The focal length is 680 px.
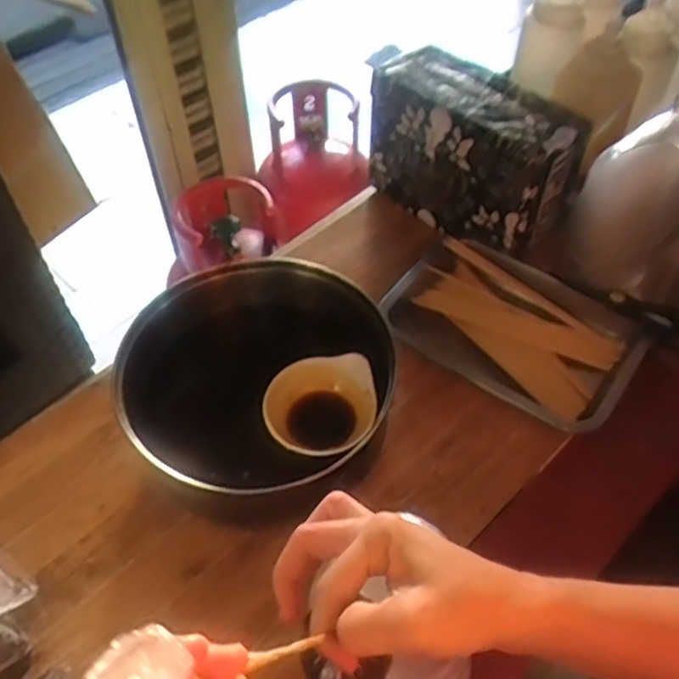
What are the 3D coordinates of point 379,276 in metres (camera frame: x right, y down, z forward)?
(0.048, -0.075, 0.807)

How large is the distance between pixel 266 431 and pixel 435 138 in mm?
385

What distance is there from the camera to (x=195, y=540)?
60.5 cm

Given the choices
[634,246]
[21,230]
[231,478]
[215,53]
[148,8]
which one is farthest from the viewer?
[215,53]

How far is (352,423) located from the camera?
2.076ft

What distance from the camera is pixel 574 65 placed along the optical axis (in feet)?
2.832

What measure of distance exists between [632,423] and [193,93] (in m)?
1.116

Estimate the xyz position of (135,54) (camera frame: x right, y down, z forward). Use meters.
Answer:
(-0.371, -0.517, 1.235)

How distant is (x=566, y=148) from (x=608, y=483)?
1.223ft

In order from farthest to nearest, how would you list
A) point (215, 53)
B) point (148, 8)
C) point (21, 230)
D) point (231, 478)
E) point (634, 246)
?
point (215, 53) > point (148, 8) > point (634, 246) > point (21, 230) > point (231, 478)

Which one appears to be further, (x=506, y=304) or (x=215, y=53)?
(x=215, y=53)

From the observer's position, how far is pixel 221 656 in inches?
10.35

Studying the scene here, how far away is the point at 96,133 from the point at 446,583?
230.8cm

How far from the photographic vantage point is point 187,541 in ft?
1.989

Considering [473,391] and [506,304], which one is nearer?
[473,391]

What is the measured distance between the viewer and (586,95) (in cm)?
88.7

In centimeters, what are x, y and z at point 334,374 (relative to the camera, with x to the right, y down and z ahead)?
(-0.4, 3.3, 64.2)

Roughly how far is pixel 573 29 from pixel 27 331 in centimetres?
71.4

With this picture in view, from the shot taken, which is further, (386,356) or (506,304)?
(506,304)

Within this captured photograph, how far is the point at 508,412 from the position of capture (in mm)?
681

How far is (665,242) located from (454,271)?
226 millimetres

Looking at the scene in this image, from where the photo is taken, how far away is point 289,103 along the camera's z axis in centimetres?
148.7

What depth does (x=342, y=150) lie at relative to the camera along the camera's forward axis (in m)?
1.630
